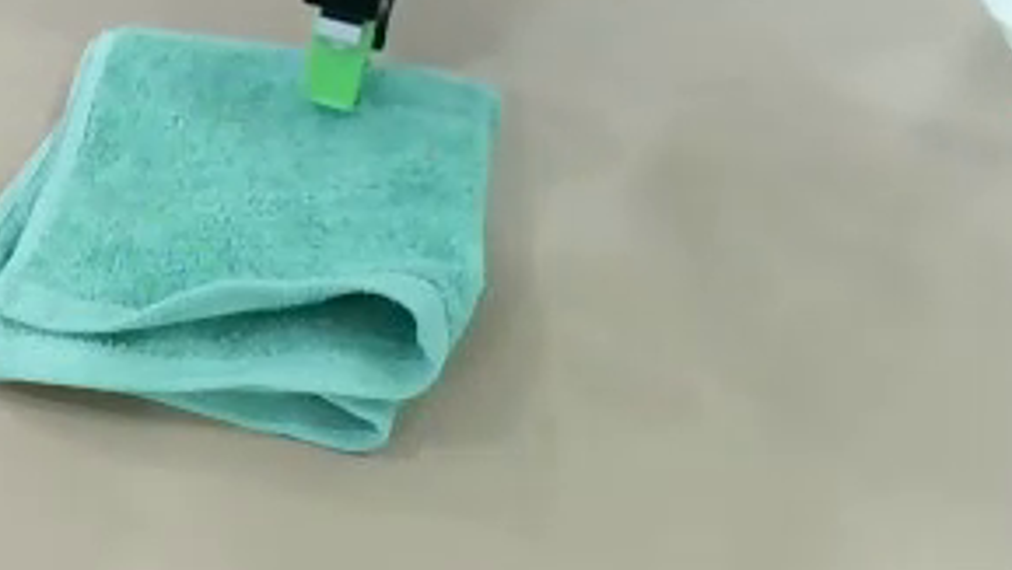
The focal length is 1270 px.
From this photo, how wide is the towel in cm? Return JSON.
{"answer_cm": 18.9}
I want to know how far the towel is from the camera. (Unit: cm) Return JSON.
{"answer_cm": 48.7}
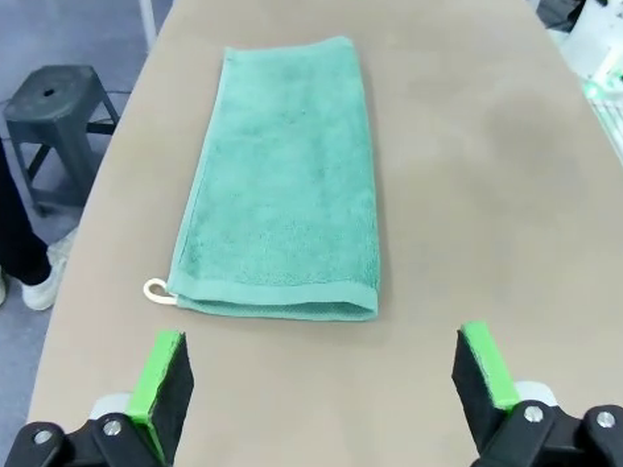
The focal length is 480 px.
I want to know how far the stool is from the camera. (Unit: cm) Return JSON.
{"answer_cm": 120.2}
